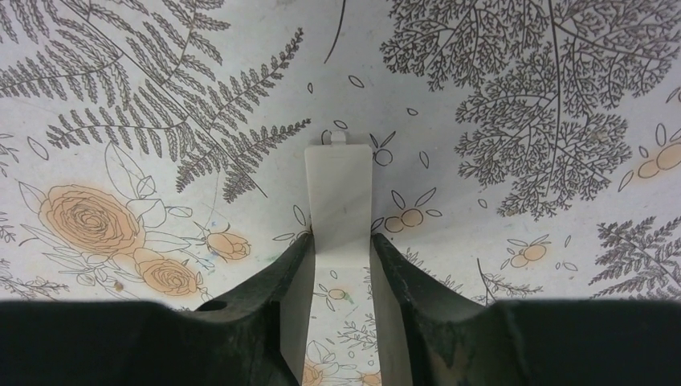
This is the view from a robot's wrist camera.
Q1. When you look at this picture and think about how far things are from the camera, which would you say is nearer, point x=73, y=255 or the thin flat white plastic cover located at x=340, y=189? Format: JSON
A1. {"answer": "thin flat white plastic cover located at x=340, y=189"}

Q2. Is point x=384, y=248 more than 7cm from where the picture was taken? Format: JSON
A2. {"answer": true}

Q3. Quick check: how far is point x=384, y=248 from the thin flat white plastic cover located at x=340, y=189 in centimetres? Format: JSON
A3. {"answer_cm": 2.9}

Q4. How far off is point x=511, y=162 from whoever took this picture in centimetres? Format: JSON
A4. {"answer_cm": 12.7}

Q5. Distance of point x=531, y=291 from the lens in centimetres? Format: JSON
A5. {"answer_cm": 17.1}

Q6. Which one is deeper in the image, point x=430, y=301 or point x=173, y=196? Format: JSON
A6. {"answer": "point x=173, y=196"}

Q7. Camera-to-point x=585, y=23 range in centimetres? Format: JSON
A7. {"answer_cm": 9.9}

